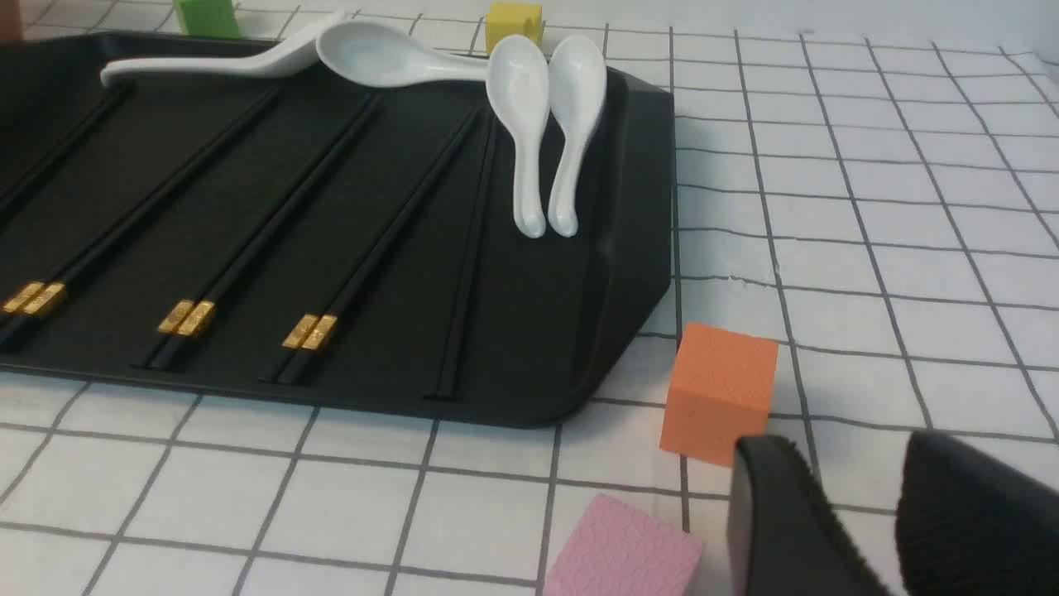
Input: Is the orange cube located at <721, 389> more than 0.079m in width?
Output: no
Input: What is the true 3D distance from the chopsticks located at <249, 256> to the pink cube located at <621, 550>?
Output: 0.248m
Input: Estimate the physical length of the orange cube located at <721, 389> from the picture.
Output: 0.051m
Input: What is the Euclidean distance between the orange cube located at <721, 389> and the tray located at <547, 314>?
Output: 0.103m
